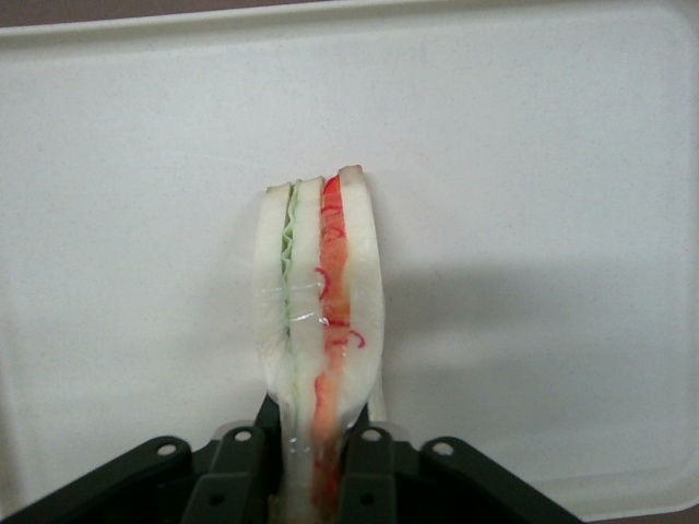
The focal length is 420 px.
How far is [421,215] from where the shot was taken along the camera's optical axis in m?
0.21

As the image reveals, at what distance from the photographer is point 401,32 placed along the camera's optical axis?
0.650 ft

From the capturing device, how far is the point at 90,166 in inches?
7.86

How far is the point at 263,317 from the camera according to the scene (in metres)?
0.14

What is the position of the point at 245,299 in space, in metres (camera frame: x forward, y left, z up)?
(0.211, 0.054, -0.016)

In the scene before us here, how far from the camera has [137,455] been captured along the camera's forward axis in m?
0.11

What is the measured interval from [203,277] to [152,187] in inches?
1.95

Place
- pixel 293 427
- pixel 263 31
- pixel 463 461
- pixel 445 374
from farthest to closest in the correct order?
pixel 445 374
pixel 263 31
pixel 293 427
pixel 463 461

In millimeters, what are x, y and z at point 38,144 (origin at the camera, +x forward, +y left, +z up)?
(197, 147, 58)

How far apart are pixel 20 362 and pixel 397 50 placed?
0.788 feet

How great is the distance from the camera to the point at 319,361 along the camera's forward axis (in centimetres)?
13.1

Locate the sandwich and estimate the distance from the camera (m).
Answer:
(320, 317), 0.136 m

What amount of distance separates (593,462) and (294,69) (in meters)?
0.26

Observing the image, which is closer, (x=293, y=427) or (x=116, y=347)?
(x=293, y=427)

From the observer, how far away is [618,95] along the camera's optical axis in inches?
8.09

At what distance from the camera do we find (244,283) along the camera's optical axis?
21.0 centimetres

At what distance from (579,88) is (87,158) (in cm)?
23.8

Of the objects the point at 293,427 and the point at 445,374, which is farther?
the point at 445,374
